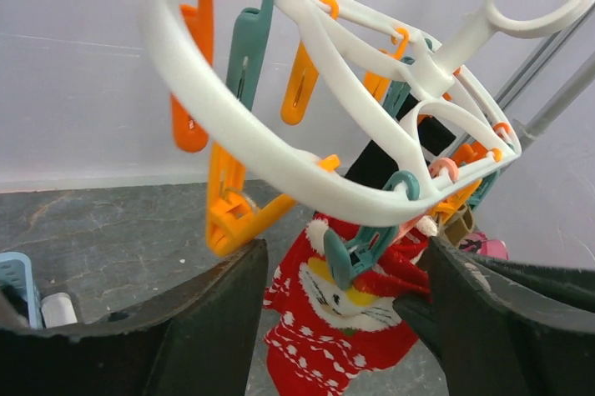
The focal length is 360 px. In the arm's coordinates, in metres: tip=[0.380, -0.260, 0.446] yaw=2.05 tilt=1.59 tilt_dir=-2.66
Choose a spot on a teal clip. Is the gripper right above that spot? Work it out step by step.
Teal clip: pixel (253, 22)
Where the gripper would land: (346, 246)
Gap right in the picture ≈ -0.060 m
Gap up in the picture ≈ 0.085 m
Picture right, in the arm's axes = (cos(yaw), sin(yaw)) = (cos(2.05), sin(2.05)) = (-0.461, 0.887)
Picture up, in the arm's axes = (-sin(yaw), cos(yaw)) = (-0.887, -0.461)
Move = gap right × picture right + gap up × picture up = -0.060 × (-0.461, 0.887) + 0.085 × (-0.887, -0.461) = (-0.048, -0.092) m
Target = tip + move = (0.380, -0.260) + (-0.048, -0.092) = (0.332, -0.352) m
Distance to move = √((-0.048)² + (-0.092)²) = 0.104 m
Lined up (within 0.02 m)? 0.104 ≥ 0.02, so no
